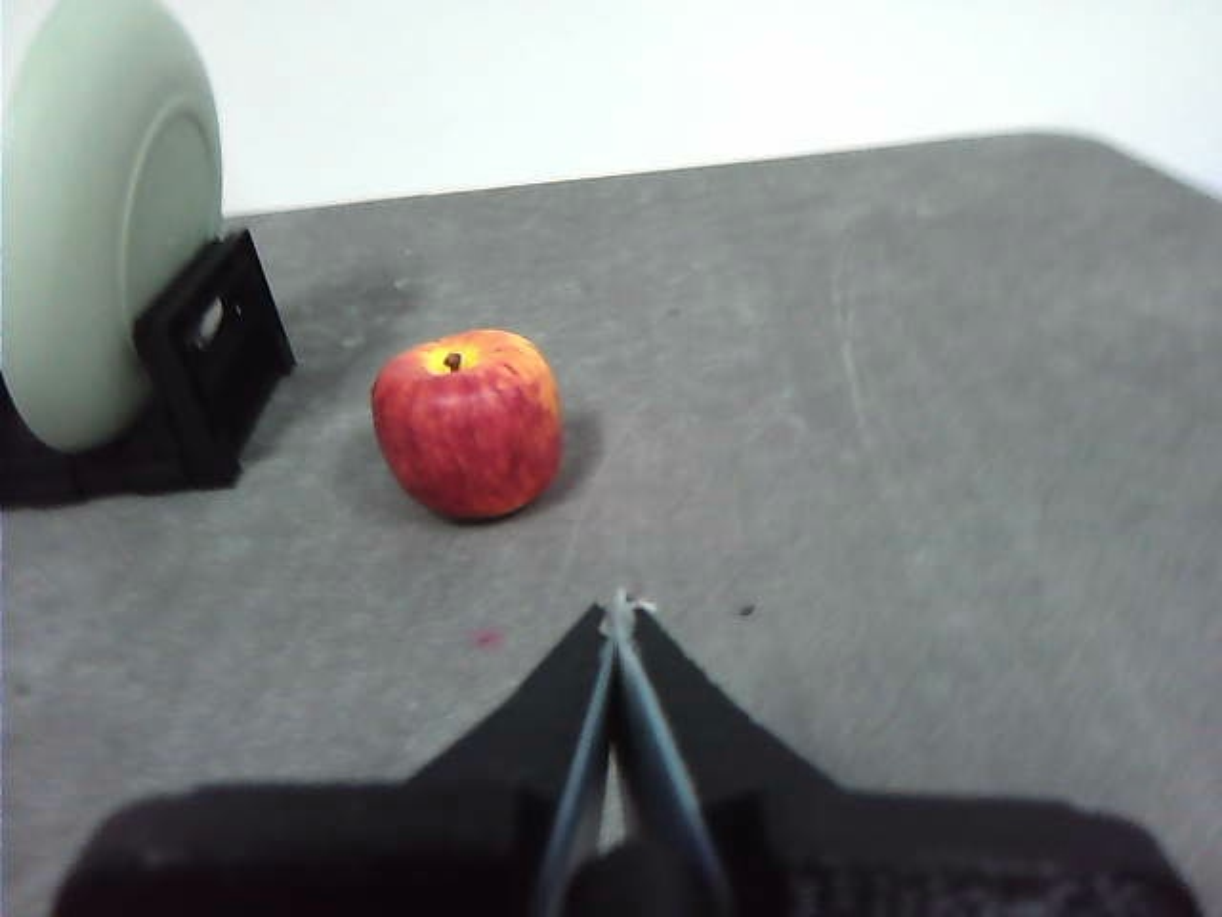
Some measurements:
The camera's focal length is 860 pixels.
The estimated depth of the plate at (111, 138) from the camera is 12.2 inches.
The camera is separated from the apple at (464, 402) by 12.3 inches.
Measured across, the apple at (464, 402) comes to 2.7 inches.
